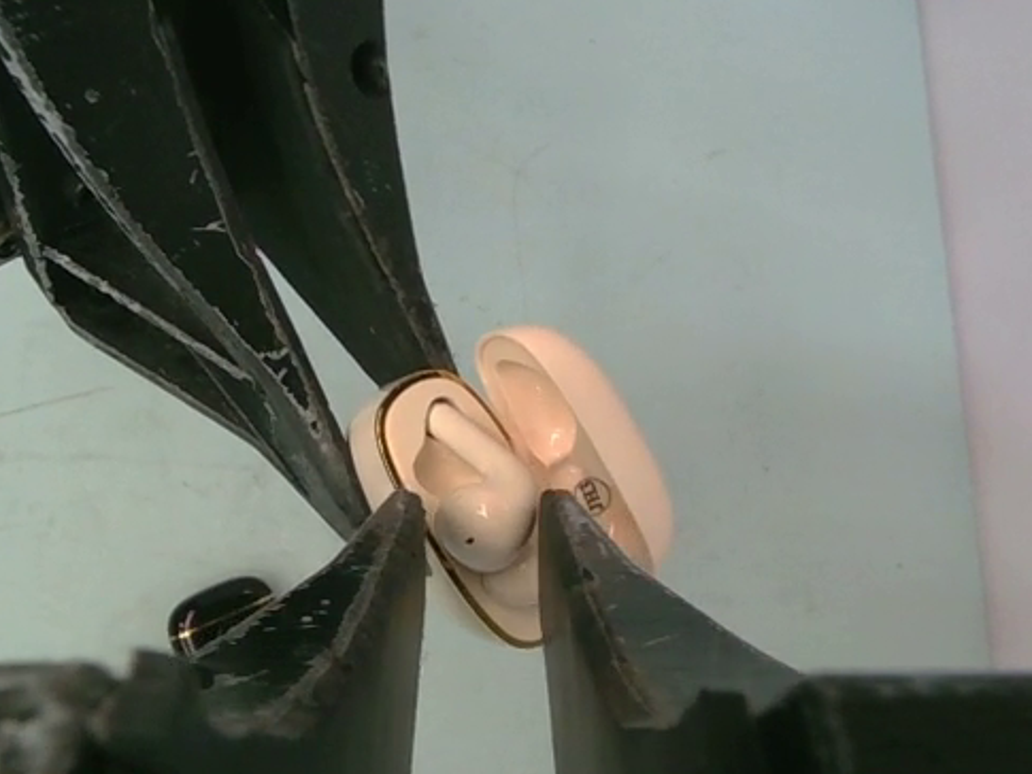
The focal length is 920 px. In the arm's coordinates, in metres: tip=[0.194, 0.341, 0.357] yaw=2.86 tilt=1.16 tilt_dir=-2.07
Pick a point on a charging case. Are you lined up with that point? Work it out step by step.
Charging case: at (552, 413)
Spot straight below the gripper: (468, 506)
Offset right in the image ≈ 0.013 m
Offset up in the image ≈ 0.015 m
Image right, in the arm's axes = (cos(yaw), sin(yaw)) = (cos(2.86), sin(2.86)) = (-0.961, 0.278)
Image up, in the arm's axes = (-sin(yaw), cos(yaw)) = (-0.278, -0.961)
Move = offset right × image right + offset up × image up = 0.013 × (-0.961, 0.278) + 0.015 × (-0.278, -0.961) = (-0.017, -0.011) m
Target = tip + move = (0.194, 0.341) + (-0.017, -0.011) = (0.177, 0.330) m
Distance to move = √((-0.017)² + (-0.011)²) = 0.02025 m
Lined up (within 0.02 m)? 0.02025 ≥ 0.02, so no
